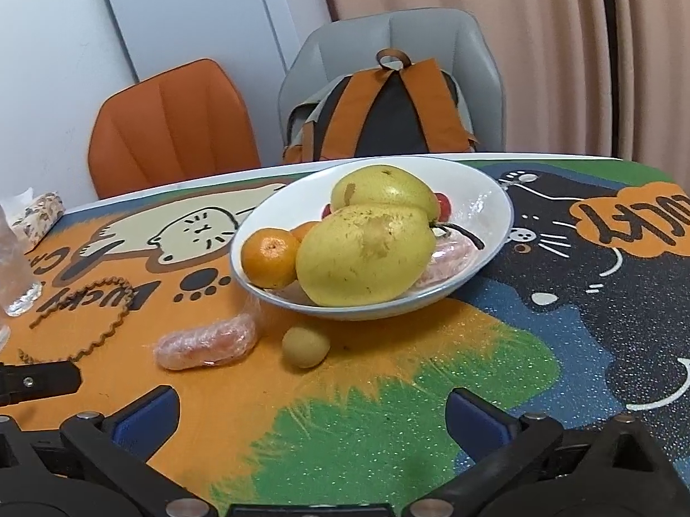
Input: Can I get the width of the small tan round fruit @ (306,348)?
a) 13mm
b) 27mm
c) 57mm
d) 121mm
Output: b
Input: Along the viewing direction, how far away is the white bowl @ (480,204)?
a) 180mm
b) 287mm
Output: b
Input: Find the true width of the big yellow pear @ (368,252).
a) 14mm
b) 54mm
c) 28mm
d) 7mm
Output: b
